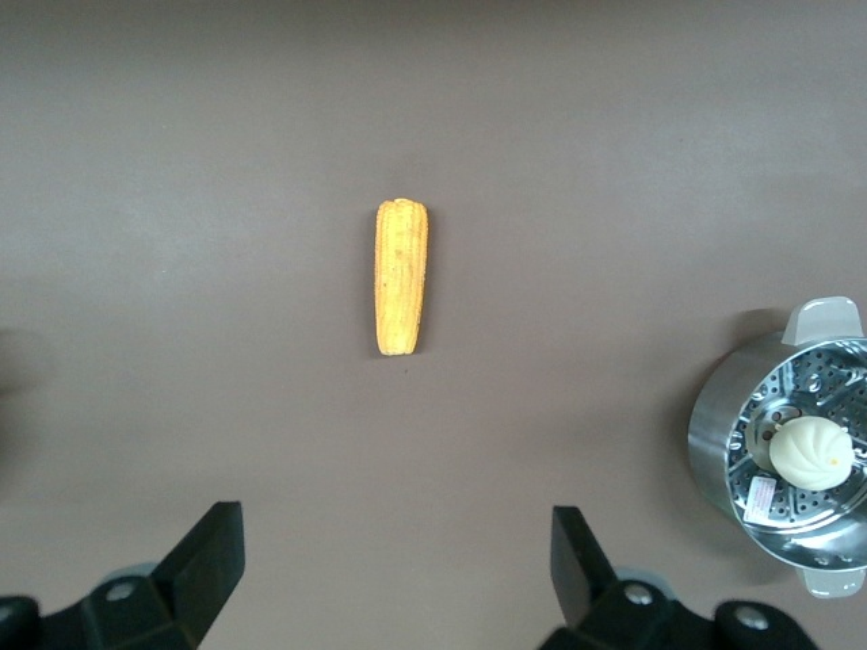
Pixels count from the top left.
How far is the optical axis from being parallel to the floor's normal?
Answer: About 6°.
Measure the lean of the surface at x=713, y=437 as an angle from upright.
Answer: About 2°.
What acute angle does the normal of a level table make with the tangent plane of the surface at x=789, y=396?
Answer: About 89°.
